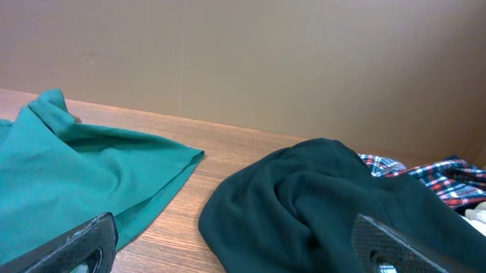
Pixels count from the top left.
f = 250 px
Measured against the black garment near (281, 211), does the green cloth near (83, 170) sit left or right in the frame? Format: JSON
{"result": "left"}
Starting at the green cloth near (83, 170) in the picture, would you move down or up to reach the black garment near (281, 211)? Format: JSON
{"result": "down"}
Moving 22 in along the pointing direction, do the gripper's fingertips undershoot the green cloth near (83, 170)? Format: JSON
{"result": false}
